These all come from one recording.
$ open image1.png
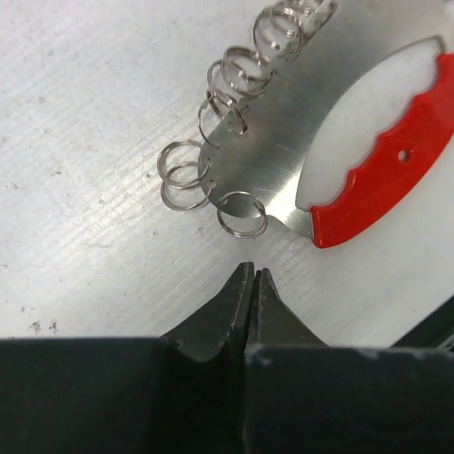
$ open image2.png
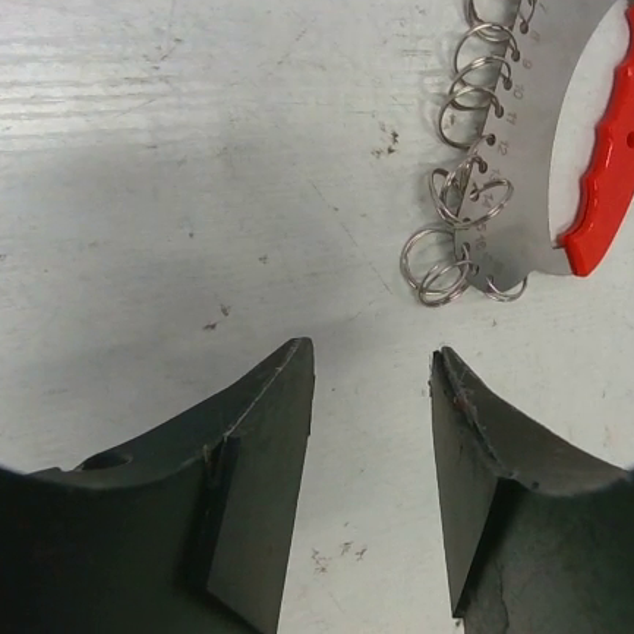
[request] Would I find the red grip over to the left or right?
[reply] Right.
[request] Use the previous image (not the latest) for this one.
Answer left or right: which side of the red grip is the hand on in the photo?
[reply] Left.
